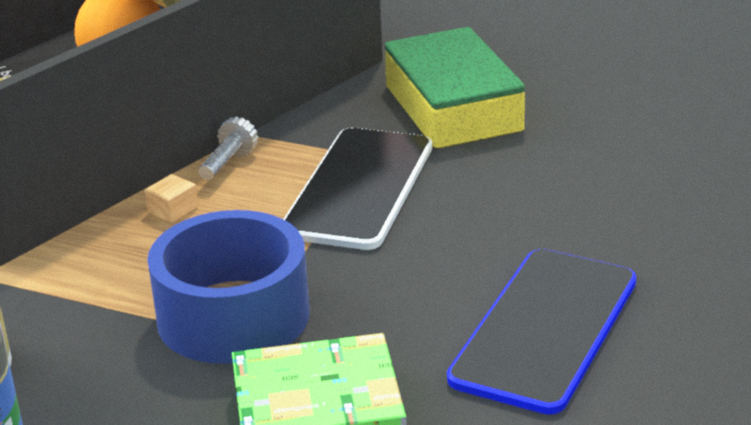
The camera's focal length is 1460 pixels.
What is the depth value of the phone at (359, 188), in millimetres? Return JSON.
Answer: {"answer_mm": 1010}
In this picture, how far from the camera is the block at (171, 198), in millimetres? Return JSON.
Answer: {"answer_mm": 988}
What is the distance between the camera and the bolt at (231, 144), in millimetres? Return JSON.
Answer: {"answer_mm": 1048}
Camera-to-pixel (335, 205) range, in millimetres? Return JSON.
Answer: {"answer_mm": 992}
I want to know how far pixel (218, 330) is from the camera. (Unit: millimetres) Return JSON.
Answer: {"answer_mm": 850}
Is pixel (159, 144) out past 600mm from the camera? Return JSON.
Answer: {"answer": true}
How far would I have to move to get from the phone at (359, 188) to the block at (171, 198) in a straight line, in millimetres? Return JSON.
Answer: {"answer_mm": 129}
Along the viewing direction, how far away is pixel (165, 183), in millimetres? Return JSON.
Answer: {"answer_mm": 1003}
